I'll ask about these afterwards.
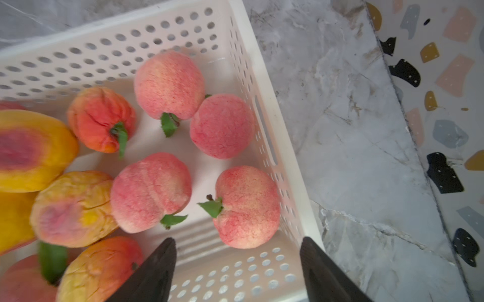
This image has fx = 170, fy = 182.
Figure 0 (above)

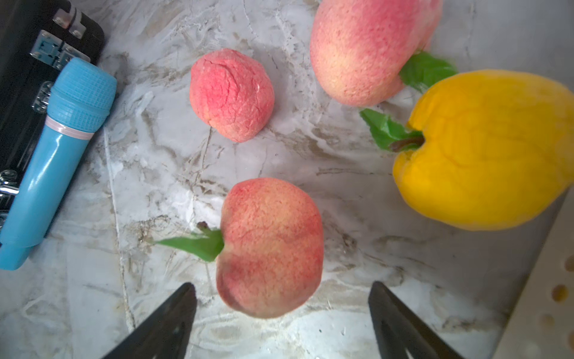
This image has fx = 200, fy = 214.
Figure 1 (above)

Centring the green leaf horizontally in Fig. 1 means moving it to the left.
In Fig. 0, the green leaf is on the left.
